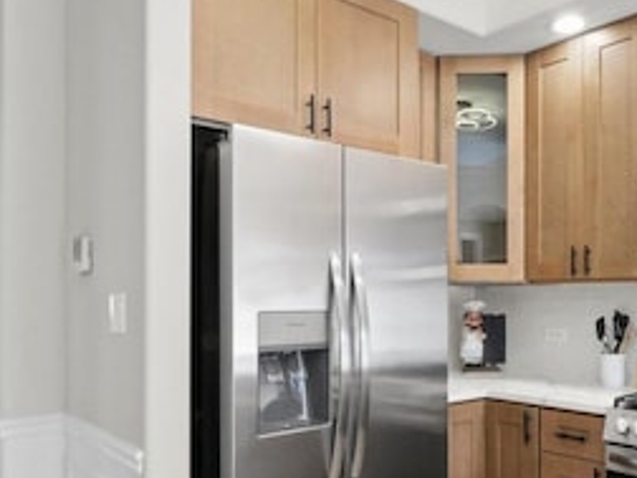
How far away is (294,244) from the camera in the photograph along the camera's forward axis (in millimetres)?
2113

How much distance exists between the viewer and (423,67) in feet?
10.9

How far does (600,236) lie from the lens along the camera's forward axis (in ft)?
9.25

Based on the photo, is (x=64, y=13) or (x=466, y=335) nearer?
(x=64, y=13)

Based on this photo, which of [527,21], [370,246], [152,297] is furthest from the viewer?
[527,21]

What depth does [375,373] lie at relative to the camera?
2.27 metres

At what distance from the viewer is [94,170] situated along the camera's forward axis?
7.58ft

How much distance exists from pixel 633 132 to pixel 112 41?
6.34ft

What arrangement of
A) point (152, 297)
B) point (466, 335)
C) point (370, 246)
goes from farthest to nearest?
point (466, 335) > point (370, 246) > point (152, 297)

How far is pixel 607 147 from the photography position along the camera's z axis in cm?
282

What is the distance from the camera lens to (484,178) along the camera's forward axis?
323 cm

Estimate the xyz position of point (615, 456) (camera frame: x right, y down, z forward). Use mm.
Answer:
(1057, 772, 2336)

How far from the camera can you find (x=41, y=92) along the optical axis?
8.45 feet

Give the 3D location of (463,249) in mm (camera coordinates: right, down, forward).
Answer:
(681, 52, 3192)

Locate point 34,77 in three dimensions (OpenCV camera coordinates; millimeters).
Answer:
(-936, -531, 2566)

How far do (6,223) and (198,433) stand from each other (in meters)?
1.00

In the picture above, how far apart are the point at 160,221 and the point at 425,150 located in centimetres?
161

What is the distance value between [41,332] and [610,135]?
90.2 inches

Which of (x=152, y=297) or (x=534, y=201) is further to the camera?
(x=534, y=201)

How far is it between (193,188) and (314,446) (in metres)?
0.86

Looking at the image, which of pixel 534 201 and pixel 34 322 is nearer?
pixel 34 322

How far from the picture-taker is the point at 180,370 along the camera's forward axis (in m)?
1.93

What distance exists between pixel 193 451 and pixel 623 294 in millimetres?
2029
